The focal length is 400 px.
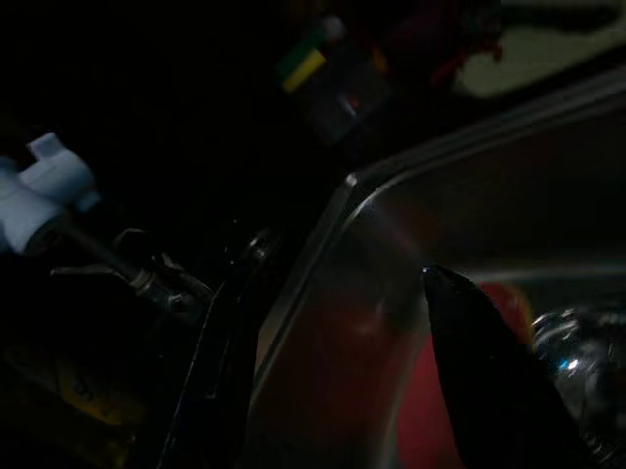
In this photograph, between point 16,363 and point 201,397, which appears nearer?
point 201,397

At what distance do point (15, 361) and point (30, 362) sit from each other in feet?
0.039

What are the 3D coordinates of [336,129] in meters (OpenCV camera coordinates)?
(0.031, -0.152, 0.590)

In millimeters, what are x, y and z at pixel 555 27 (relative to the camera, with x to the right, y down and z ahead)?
(245, -209, 406)

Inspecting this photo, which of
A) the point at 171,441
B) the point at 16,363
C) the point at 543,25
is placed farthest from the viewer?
the point at 543,25

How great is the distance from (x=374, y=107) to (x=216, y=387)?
0.576 meters

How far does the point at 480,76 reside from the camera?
1.480ft

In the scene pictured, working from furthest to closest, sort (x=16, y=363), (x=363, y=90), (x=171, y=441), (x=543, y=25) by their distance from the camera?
(x=363, y=90)
(x=543, y=25)
(x=16, y=363)
(x=171, y=441)

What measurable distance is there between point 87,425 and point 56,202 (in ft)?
0.675

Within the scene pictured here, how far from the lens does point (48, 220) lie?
21.6 cm

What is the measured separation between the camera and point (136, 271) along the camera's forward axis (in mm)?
356

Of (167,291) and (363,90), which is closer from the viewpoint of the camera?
(167,291)

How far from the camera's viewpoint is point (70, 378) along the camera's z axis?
334 mm

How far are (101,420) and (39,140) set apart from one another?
0.237 m

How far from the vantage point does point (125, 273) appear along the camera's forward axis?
0.350 meters

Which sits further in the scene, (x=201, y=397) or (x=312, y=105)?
(x=312, y=105)

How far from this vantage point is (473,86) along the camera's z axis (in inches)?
17.73

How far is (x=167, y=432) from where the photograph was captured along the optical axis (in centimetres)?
6.1

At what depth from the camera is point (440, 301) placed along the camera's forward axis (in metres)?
0.097

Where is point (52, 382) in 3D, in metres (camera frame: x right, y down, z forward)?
(-0.211, 0.121, 0.318)

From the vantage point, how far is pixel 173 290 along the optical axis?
37.4 centimetres

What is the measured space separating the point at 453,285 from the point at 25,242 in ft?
0.712

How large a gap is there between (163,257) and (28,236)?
0.195 m
